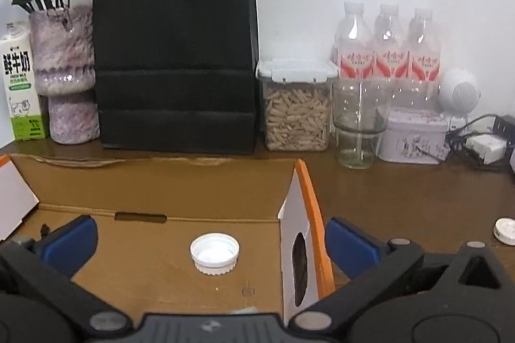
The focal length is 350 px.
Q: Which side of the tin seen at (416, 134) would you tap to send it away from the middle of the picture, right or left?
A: left
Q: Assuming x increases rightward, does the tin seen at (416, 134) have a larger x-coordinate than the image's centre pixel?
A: yes
